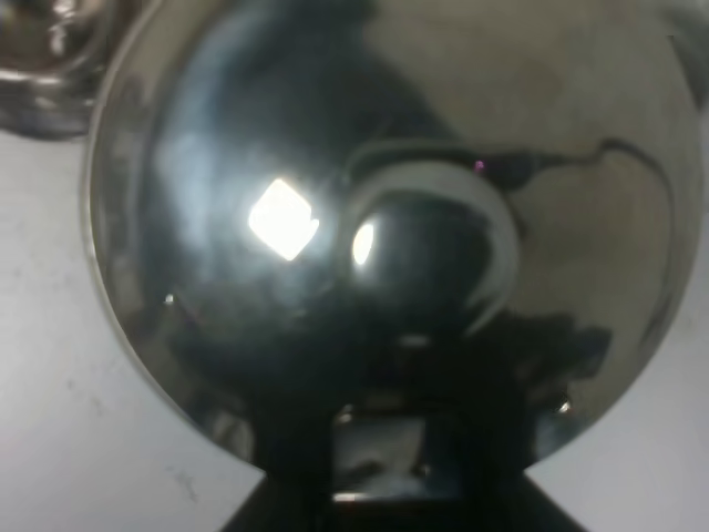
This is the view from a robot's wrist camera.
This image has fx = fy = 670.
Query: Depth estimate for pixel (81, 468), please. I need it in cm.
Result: 27.2 cm
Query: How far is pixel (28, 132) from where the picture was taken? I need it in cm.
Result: 25.7 cm
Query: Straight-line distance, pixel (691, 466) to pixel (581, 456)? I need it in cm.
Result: 5.3 cm
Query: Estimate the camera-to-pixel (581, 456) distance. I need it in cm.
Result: 29.7 cm
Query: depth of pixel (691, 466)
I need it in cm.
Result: 30.4 cm
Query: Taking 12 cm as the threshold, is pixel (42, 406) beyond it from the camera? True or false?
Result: true
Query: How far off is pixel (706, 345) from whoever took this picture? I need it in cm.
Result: 30.1 cm
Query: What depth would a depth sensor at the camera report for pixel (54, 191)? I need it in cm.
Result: 26.5 cm
